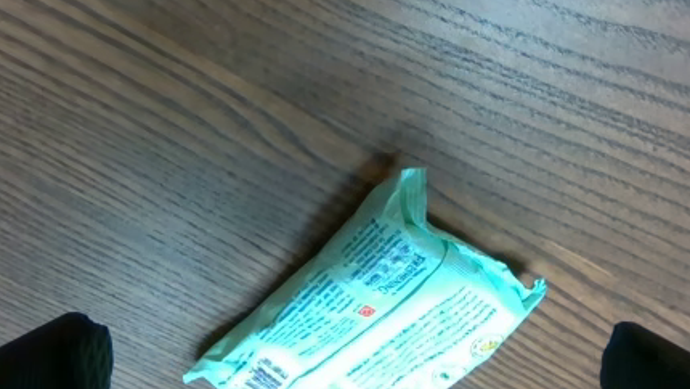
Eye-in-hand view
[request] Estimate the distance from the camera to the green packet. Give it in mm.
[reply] Around 180 millimeters.
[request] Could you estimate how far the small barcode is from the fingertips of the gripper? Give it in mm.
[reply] Around 120 millimeters.
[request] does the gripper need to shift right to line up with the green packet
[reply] Yes.
